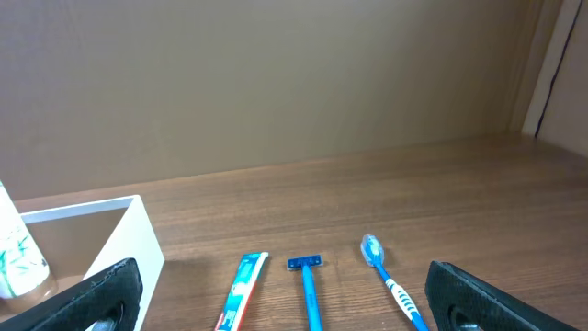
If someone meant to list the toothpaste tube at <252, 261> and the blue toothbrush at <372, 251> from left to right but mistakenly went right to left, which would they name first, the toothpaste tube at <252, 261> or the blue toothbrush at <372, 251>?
the blue toothbrush

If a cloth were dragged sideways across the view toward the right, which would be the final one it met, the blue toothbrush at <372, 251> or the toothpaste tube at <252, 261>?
the blue toothbrush

